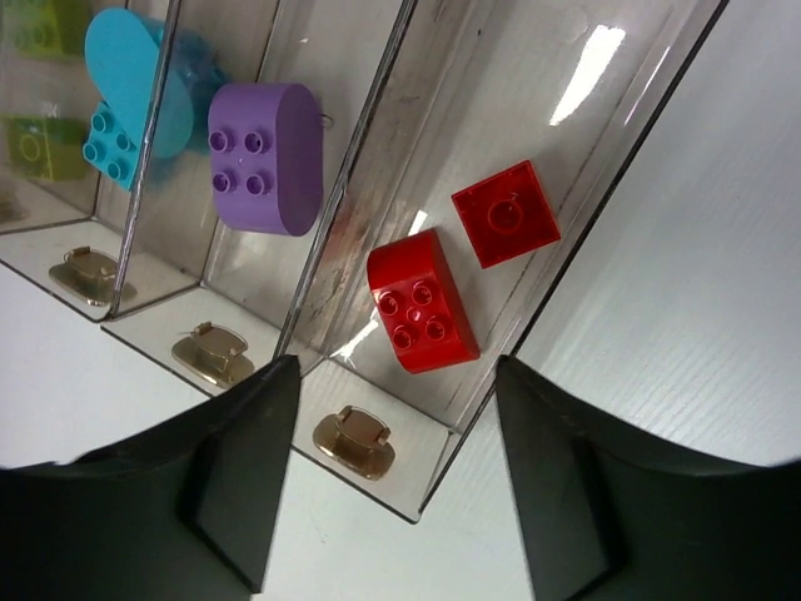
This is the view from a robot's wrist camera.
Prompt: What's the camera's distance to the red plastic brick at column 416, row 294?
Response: roughly 20.6 cm

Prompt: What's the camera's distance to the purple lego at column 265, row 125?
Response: roughly 18.8 cm

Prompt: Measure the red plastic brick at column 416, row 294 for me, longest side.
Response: roughly 5.7 cm

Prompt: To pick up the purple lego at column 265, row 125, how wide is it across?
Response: roughly 4.8 cm

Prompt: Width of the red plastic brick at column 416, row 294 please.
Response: roughly 3.5 cm

